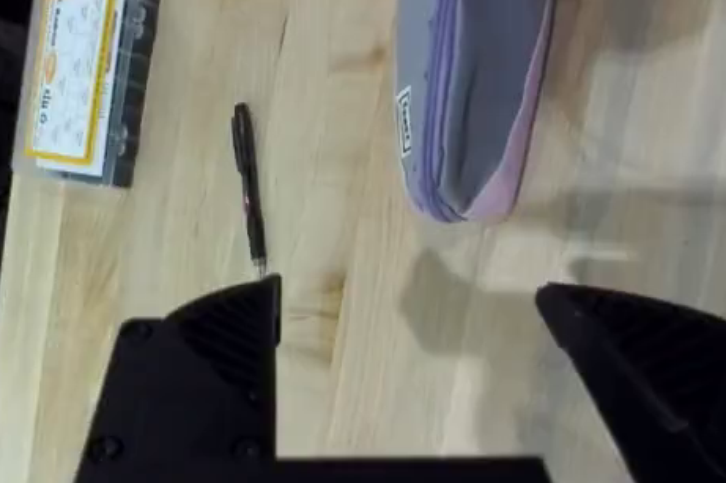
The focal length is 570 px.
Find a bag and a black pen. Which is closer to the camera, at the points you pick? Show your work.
Bag: pixel (476, 14), depth: about 30.7 cm
Black pen: pixel (244, 148), depth: about 46.8 cm
Comparison: 30.7 < 46.8
Answer: bag
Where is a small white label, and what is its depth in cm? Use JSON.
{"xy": [405, 93], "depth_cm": 35.3}
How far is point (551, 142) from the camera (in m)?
0.365
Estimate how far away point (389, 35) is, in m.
0.418
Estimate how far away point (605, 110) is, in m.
0.351
